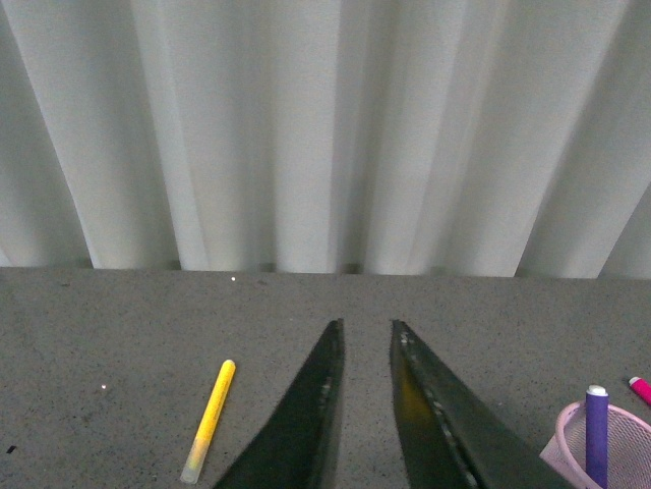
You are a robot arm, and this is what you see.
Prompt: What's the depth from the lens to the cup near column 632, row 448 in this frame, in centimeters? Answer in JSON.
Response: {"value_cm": 33.9}

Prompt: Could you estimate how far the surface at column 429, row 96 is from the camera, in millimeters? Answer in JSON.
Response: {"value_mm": 478}

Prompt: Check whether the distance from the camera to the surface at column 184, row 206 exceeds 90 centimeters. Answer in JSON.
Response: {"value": false}

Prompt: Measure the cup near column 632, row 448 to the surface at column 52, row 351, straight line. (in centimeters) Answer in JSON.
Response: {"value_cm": 59.9}

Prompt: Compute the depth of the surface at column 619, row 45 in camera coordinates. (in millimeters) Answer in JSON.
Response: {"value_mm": 483}

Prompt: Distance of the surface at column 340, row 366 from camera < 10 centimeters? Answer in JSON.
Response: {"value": true}

